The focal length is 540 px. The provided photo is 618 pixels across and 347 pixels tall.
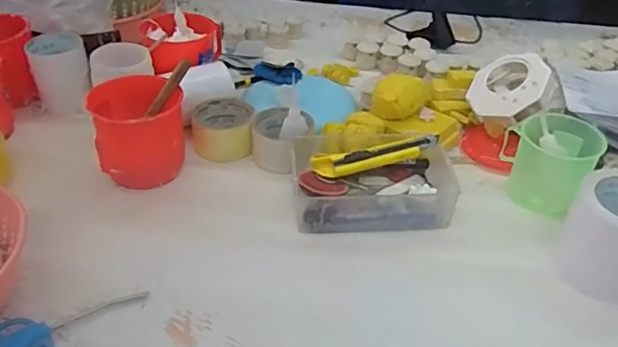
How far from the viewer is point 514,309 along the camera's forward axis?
0.588 m

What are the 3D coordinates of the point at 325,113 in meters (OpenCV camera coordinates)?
(0.027, -0.098, 0.881)

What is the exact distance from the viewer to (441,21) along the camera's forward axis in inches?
42.26

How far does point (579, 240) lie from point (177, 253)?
443mm

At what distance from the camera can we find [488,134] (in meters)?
0.820

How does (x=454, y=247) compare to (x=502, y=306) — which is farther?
(x=454, y=247)

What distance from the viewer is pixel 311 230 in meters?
0.657

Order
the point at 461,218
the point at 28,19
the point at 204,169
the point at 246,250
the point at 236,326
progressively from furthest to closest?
the point at 28,19, the point at 204,169, the point at 461,218, the point at 246,250, the point at 236,326

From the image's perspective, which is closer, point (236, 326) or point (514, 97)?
point (236, 326)

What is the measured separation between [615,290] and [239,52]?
72.8 cm

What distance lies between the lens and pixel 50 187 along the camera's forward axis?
728mm

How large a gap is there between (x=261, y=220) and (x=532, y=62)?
1.545ft

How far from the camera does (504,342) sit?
0.548 metres

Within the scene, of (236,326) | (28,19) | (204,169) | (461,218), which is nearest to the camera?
(236,326)

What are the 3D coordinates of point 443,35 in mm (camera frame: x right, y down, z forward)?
(263, -270, 1068)

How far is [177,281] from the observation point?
0.589 m

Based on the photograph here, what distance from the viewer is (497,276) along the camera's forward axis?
2.046ft

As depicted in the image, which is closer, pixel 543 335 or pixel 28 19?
pixel 543 335

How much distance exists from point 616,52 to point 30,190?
3.262ft

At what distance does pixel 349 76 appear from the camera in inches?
38.22

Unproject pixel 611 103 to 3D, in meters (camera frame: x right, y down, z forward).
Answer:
(0.434, -0.101, 0.781)

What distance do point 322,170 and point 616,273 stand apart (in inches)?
14.06

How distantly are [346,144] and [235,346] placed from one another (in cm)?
33.6
